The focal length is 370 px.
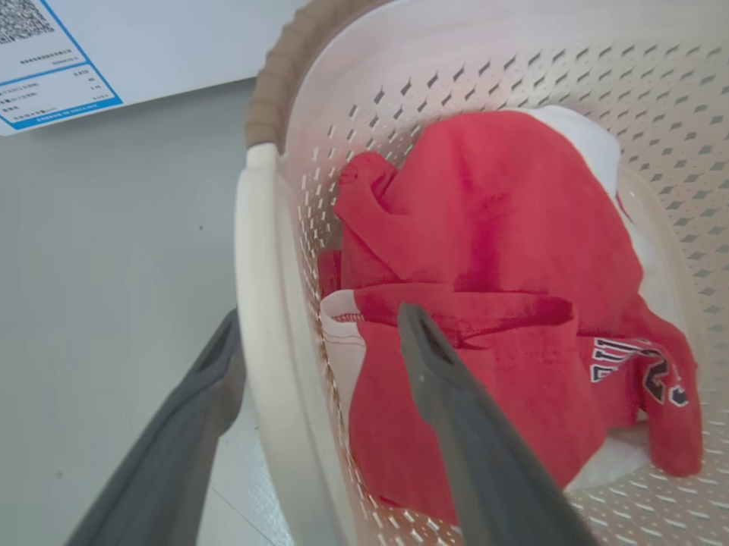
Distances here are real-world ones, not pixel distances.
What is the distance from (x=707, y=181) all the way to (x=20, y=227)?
433 mm

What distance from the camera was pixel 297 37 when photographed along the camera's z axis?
0.100 metres

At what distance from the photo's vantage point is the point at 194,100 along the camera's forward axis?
0.243 metres

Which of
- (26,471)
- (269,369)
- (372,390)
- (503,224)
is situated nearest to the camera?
(269,369)

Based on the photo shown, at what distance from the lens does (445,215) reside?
162mm

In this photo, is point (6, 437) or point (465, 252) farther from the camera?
point (6, 437)

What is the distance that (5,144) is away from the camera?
225 millimetres

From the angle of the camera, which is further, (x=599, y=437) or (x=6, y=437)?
(x=6, y=437)

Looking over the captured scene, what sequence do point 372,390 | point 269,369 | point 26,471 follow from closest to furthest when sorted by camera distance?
1. point 269,369
2. point 372,390
3. point 26,471

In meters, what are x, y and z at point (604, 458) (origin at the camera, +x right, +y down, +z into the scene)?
(0.125, 0.098, 0.203)

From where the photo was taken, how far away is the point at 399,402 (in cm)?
14.4

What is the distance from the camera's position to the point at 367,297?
14.9 centimetres

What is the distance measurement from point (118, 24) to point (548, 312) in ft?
0.790

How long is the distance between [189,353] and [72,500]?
111mm

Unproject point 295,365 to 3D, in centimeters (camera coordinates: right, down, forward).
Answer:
(-1.5, 1.9, 7.7)

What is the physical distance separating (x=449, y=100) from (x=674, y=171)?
0.164 m

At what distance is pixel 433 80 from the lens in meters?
0.159

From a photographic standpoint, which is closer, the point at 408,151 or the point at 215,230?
the point at 408,151

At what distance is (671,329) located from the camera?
199 mm

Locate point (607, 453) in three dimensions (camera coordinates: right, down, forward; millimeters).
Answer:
(127, 95, 203)

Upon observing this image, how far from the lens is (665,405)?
0.619ft

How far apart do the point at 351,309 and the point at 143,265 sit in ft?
0.522

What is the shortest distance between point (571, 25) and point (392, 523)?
0.741ft
